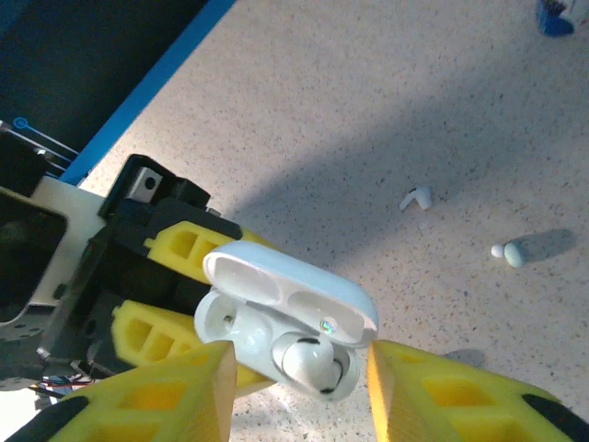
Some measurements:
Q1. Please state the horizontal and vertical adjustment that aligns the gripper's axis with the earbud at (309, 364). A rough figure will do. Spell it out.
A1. Three millimetres to the right; sixteen millimetres down.

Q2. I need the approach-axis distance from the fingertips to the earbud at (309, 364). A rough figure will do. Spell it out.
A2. Thirteen millimetres.

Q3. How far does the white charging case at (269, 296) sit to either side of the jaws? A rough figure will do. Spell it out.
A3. Ten millimetres to the left.

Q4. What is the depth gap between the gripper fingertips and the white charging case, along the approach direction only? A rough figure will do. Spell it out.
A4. Twenty-seven millimetres.

